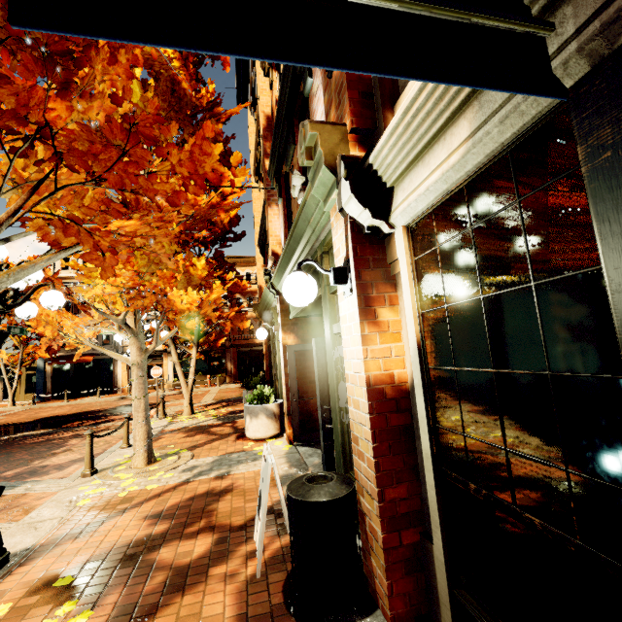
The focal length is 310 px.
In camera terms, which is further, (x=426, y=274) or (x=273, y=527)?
(x=273, y=527)

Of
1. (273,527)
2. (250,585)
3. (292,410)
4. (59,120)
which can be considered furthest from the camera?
(292,410)

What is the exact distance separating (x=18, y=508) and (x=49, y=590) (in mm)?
2895

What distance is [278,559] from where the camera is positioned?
3230mm

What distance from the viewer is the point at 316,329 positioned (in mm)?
7641

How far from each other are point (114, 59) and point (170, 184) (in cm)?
63

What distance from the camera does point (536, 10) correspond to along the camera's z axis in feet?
3.94

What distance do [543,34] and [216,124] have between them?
734 cm

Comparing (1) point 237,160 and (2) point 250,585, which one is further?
(2) point 250,585

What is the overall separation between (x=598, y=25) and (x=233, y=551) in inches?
185

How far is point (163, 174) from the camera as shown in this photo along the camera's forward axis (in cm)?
189

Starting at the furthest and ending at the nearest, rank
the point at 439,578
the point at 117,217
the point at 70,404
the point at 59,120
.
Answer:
the point at 70,404
the point at 439,578
the point at 117,217
the point at 59,120

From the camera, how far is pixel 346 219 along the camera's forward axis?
9.05 ft

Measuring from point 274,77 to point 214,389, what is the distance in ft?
69.2

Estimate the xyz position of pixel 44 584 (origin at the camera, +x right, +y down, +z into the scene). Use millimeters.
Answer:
(-2704, 2773, 3152)

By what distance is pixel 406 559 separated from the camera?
7.82 ft

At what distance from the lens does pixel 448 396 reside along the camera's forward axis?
82.4 inches

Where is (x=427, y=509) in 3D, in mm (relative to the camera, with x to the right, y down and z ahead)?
(907, 1551, 2428)

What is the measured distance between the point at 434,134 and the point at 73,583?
200 inches

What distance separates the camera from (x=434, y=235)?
7.05ft

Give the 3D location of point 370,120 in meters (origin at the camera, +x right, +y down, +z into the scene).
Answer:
(0.54, -1.72, 2.80)

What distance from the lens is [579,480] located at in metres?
1.29

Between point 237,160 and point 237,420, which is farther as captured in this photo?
point 237,420
